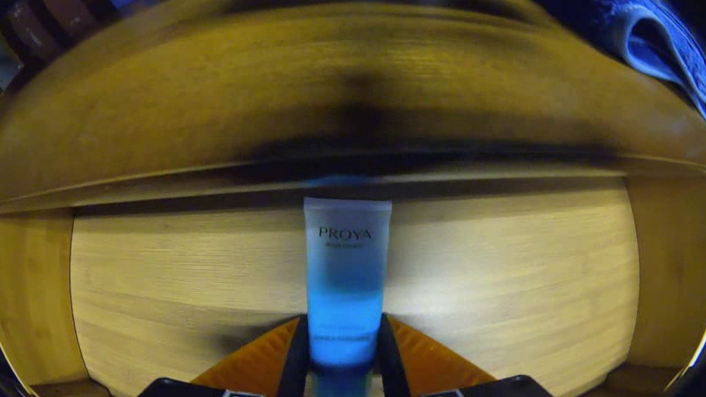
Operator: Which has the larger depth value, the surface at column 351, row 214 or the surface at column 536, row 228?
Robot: The surface at column 536, row 228
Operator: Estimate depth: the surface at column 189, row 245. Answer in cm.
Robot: Roughly 14.2 centimetres
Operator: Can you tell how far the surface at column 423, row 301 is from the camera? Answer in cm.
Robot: Roughly 13.7 centimetres
